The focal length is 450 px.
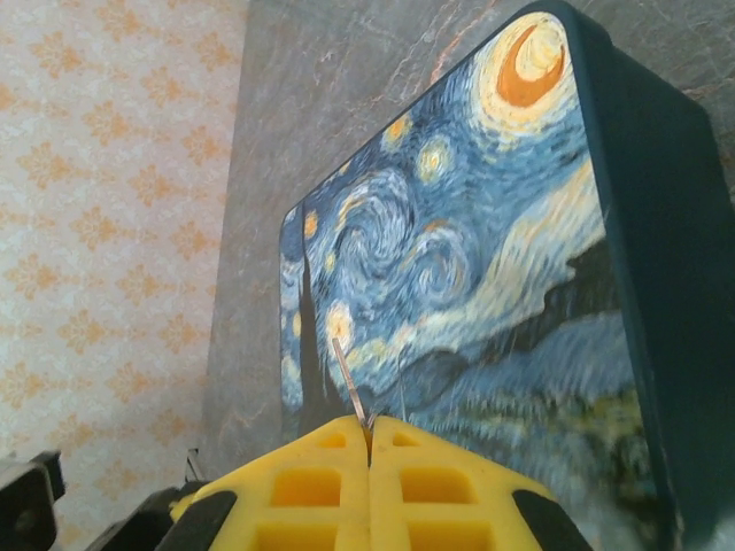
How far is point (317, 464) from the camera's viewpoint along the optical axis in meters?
0.072

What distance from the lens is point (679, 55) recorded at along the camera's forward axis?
0.150 metres

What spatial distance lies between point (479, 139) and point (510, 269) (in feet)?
0.122

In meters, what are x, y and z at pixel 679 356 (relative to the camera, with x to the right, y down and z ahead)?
(0.061, 0.017, 0.089)

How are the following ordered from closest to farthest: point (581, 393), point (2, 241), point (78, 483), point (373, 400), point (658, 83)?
point (581, 393) < point (658, 83) < point (373, 400) < point (2, 241) < point (78, 483)

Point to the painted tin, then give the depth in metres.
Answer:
(461, 264), 0.122 metres

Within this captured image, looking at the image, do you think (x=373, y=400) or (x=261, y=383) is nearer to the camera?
(x=373, y=400)

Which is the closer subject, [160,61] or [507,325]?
[507,325]

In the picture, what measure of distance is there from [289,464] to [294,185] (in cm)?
37.5

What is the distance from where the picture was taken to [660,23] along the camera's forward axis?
15.6 centimetres

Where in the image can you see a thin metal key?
[350, 385]

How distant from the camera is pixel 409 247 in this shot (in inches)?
5.58

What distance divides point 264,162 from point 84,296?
1.078ft

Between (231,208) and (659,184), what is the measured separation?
57.3 centimetres

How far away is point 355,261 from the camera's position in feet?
0.554

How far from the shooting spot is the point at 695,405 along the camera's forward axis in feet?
0.287

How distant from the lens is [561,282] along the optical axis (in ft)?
0.317

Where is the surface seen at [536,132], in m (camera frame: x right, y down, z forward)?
(0.039, -0.033, 0.105)

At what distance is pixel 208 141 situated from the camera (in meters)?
0.677
